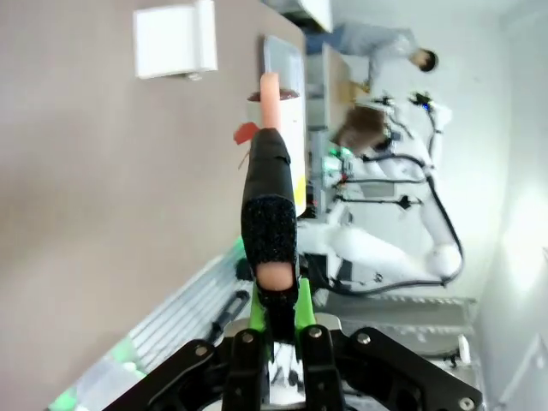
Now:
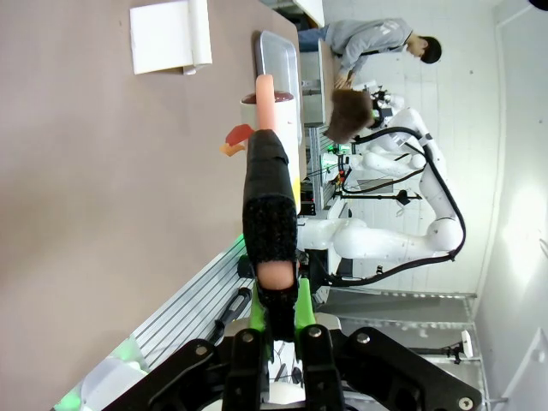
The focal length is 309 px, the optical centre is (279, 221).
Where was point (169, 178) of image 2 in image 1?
[171, 182]
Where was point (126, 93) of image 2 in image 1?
[128, 97]
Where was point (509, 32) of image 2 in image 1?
[514, 39]
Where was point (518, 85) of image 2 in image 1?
[522, 92]
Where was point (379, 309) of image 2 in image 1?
[377, 313]
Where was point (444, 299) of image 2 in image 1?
[443, 304]
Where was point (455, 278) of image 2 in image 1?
[455, 284]
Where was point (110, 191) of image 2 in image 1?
[111, 195]
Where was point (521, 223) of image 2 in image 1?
[522, 231]
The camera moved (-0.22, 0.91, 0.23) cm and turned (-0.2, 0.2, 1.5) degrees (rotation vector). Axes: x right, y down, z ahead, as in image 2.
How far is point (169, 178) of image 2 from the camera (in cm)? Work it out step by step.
In image 1: (171, 182)
Lens distortion: too large to triangulate
Estimated depth: about 46.7 cm
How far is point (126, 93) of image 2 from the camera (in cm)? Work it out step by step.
In image 1: (128, 97)
Lens distortion: too large to triangulate
Estimated depth: about 35.8 cm
